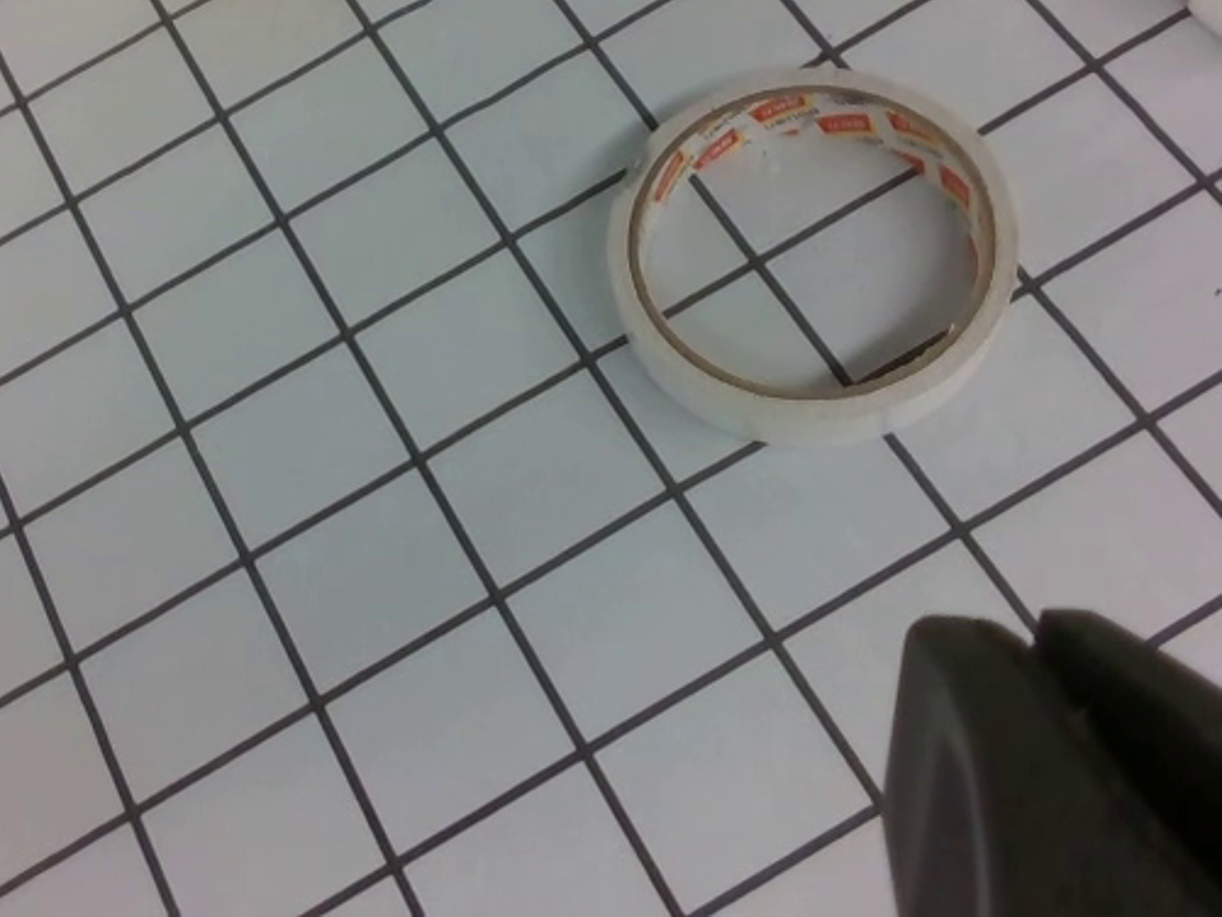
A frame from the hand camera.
Would you say the tape roll is wider than 20cm? Yes or no?

No

Please report the distance between the lens and the tape roll. Report lengths in cm. No need to be exact. Leave out the unit.

36

